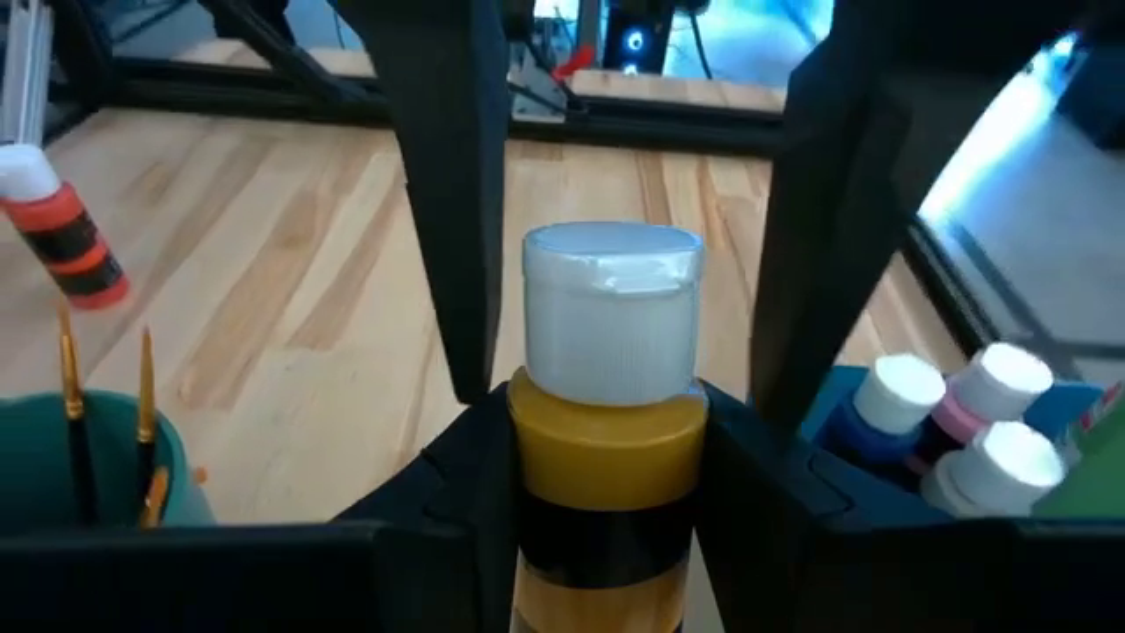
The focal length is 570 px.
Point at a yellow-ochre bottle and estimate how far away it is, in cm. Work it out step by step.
Location: (607, 401)
Edge pixels: (515, 427), (704, 427)
Apparent size = 704 - 515 = 189 px
Real size ~ 2.8 cm
Distance from the camera = focal length * real size / apparent size = 570 * 2.8 / 189 = 8.4 cm
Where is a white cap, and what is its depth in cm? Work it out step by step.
Location: (610, 271)
Edge pixels: (526, 313), (696, 313)
Apparent size = 696 - 526 = 170 px
Real size ~ 2.4 cm
Distance from the camera = focal length * real size / apparent size = 570 * 2.4 / 170 = 8.0 cm
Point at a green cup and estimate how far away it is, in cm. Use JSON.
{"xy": [37, 484], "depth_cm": 17.7}
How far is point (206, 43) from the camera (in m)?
0.663
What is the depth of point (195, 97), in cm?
54.2
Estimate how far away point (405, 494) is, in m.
0.064
